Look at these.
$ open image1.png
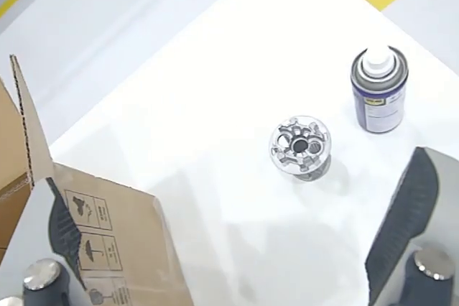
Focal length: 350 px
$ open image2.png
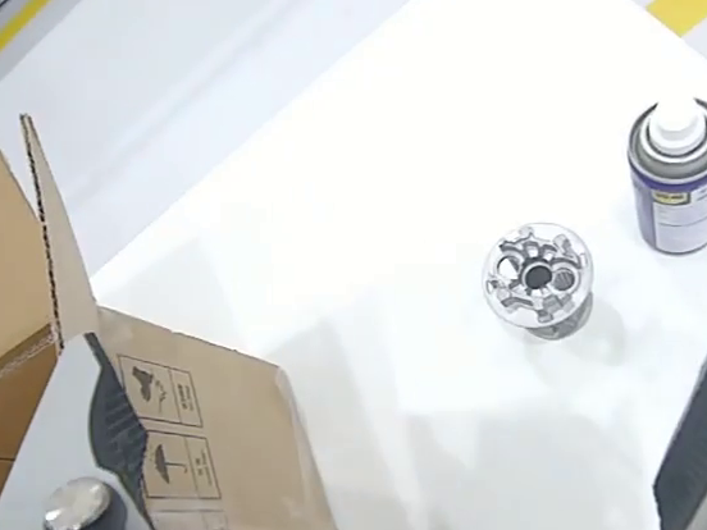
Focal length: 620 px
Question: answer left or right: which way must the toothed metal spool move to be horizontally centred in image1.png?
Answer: Left

